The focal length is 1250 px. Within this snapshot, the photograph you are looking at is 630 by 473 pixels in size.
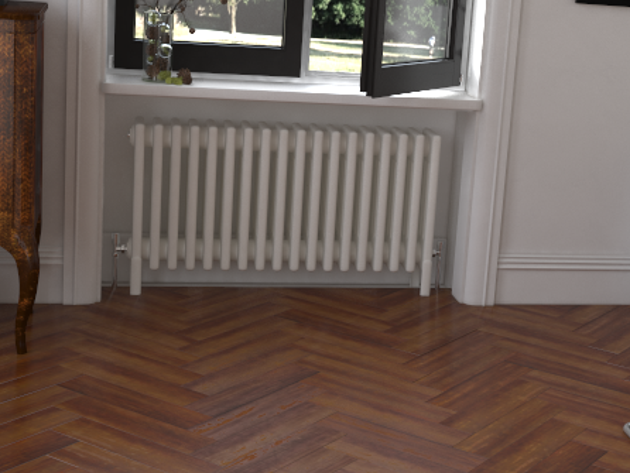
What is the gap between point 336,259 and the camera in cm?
553

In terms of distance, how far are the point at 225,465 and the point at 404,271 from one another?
2.19 metres

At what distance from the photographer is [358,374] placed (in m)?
4.54

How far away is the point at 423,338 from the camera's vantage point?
4.98 metres

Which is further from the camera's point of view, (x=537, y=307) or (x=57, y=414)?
(x=537, y=307)

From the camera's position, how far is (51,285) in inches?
204

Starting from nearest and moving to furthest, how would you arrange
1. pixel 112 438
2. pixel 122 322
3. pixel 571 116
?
1. pixel 112 438
2. pixel 122 322
3. pixel 571 116

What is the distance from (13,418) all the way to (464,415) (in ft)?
4.72

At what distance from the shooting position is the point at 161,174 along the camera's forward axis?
526 cm

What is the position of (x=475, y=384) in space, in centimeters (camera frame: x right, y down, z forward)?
(58, 53, 449)

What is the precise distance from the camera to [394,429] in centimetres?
406

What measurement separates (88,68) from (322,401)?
1.66 meters

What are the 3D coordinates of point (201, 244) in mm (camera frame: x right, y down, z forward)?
(-479, 35, 5428)

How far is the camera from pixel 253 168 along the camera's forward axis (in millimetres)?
5580

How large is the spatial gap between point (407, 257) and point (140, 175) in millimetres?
1200

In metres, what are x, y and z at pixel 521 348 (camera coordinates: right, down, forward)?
(0.82, 0.44, 4.92)

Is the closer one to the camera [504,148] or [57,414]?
[57,414]

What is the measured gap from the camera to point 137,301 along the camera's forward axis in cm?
528

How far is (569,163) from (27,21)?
7.76ft

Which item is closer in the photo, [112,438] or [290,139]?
[112,438]

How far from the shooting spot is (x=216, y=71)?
17.5 feet

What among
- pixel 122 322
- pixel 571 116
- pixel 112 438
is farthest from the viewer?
pixel 571 116

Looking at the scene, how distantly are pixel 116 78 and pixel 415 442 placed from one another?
2068 mm
